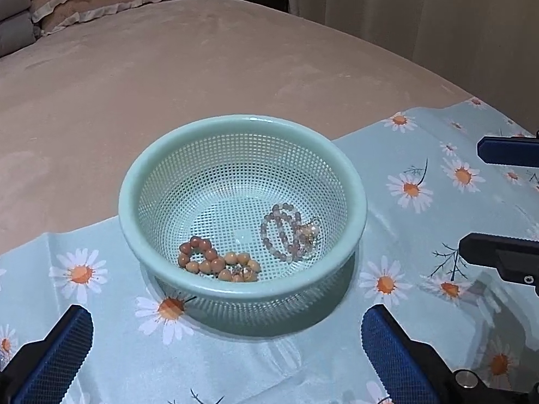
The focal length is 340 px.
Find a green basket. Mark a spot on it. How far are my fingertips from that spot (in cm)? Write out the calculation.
Where the fingertips would meet: pixel (225, 302), depth ≈ 13.1 cm
Green basket: pixel (212, 177), depth ≈ 37.5 cm
Ahead = object depth − fingertip depth = 37.5 − 13.1 = 24.4 cm
Right of the fingertips ≈ -1.4 cm
Down from the fingertips ≈ -7.6 cm
Distance = √(ahead² + right² + down²) = √(24.4² + (-1.4)² + (-7.6)²) = 25.6 cm
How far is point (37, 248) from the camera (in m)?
0.309
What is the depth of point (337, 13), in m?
1.286
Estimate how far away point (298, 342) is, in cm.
26.0
